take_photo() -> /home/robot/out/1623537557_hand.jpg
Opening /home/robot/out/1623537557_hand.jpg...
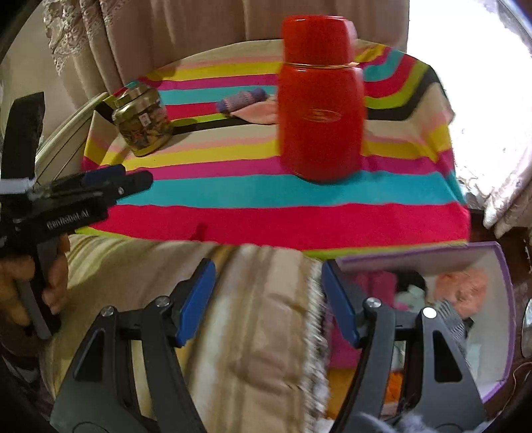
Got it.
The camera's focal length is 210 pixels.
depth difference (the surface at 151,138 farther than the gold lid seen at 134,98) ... 74 mm
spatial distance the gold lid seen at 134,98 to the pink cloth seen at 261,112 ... 307 mm
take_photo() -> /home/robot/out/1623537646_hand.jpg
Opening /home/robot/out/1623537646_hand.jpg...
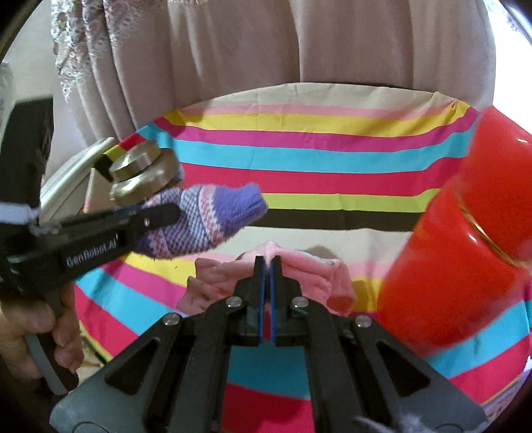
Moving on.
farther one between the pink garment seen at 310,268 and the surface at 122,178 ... The surface at 122,178
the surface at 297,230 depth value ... 311 mm
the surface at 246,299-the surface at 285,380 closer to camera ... The surface at 246,299
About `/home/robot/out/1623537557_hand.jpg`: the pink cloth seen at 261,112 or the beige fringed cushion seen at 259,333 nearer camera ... The beige fringed cushion
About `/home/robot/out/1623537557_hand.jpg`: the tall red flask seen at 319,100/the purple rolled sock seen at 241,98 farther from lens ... The purple rolled sock
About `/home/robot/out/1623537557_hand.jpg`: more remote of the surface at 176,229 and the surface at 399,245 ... The surface at 176,229
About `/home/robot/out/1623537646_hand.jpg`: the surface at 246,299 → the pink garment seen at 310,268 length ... 61 mm
